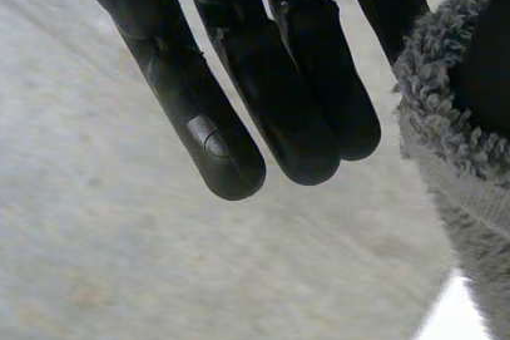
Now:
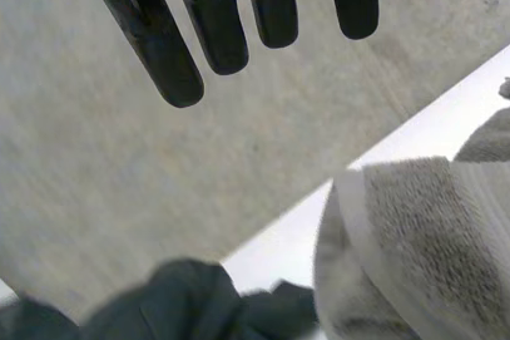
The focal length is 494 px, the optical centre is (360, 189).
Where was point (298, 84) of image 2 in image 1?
[320, 315]
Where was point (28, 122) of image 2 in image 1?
out of view
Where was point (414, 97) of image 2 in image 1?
[431, 281]
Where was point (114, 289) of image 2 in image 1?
out of view
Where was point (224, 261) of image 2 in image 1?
out of view
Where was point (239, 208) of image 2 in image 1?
out of view
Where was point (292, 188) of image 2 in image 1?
out of view
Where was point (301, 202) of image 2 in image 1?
out of view
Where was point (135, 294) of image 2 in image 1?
out of view
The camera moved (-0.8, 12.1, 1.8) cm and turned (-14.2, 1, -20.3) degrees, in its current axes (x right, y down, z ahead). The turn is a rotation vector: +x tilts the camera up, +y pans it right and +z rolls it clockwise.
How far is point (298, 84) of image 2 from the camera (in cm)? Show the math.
Same point in image 1: (320, 315)
Lens distortion: small
Without the rotation = (320, 315) rotated by (14.2, -1, 20.3) degrees = (294, 170)
Shift in y = 170 − 84 = 86 px
Pixels from centre = 170 − 189 = -19 px
Depth = (focal length × move down − pixels from centre × move ahead) / shift = (494 × 12.1 − (-19) × 1.8) / 86 = (5977.4 − (-34.2)) / 86 = 6011.6 / 86 = 69.9 cm
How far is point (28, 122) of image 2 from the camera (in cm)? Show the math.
Same point in image 1: out of view, so can't triangulate
Depth ≈ 60.8 cm
